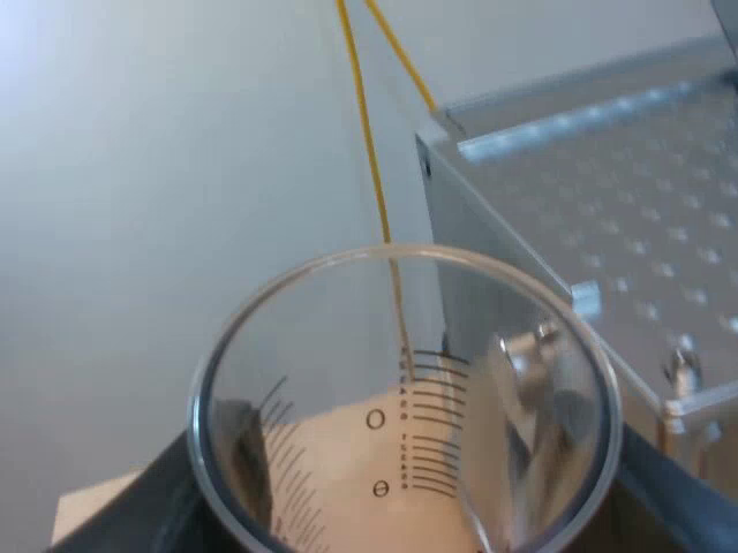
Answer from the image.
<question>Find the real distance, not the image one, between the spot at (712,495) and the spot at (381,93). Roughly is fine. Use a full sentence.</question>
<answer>A string stretched from the spot at (712,495) to the spot at (381,93) would measure 98 centimetres.</answer>
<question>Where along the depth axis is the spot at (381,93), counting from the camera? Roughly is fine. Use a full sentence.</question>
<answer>The spot at (381,93) lies at roughly 101 centimetres from the camera.</answer>
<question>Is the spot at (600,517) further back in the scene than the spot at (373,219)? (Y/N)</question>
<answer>N.</answer>
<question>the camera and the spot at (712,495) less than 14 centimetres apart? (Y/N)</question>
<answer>Y.</answer>
